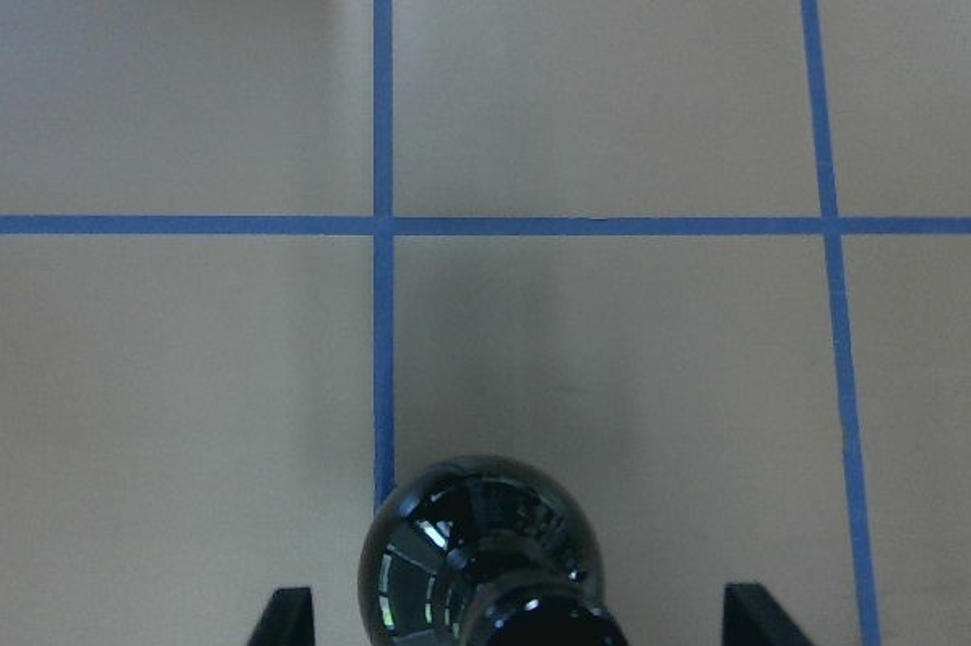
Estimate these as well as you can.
How far should you strafe to line up with the bottle at 486,614? -> Left by 0.7 centimeters.
